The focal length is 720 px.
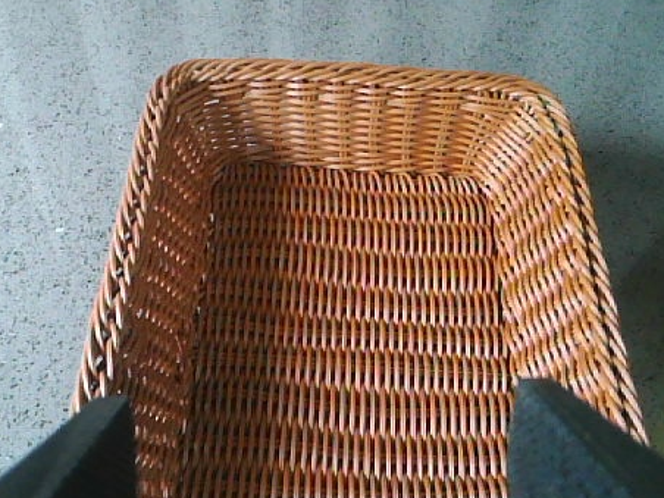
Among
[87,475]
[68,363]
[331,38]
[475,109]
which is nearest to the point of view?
[87,475]

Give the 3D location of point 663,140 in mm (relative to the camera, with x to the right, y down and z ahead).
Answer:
(234, -77, 509)

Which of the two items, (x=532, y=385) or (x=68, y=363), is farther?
(x=68, y=363)

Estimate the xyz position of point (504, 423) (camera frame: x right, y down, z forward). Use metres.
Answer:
(0.088, 0.089, 0.366)

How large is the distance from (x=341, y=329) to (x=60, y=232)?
0.179m

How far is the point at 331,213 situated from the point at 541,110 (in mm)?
137

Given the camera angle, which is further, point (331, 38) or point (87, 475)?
point (331, 38)

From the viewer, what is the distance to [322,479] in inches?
13.64

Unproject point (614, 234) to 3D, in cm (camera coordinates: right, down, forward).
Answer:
(18.0, -0.9, 45.7)

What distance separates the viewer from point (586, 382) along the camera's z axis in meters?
0.335

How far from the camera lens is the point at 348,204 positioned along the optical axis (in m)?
0.441

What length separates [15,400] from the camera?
0.372m

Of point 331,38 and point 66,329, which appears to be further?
point 331,38

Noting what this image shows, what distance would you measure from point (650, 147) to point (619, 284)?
0.125 metres

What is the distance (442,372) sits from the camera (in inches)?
14.99

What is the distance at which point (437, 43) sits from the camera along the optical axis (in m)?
0.555

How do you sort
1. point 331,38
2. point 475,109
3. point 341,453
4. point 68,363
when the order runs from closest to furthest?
point 341,453 → point 68,363 → point 475,109 → point 331,38

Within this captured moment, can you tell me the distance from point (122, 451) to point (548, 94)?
0.378 metres

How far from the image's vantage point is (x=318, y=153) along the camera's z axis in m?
0.454

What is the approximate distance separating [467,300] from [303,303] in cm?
9.3

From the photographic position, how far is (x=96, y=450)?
0.308 ft

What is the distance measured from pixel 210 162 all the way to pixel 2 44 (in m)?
0.202

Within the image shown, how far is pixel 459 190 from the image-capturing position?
451mm
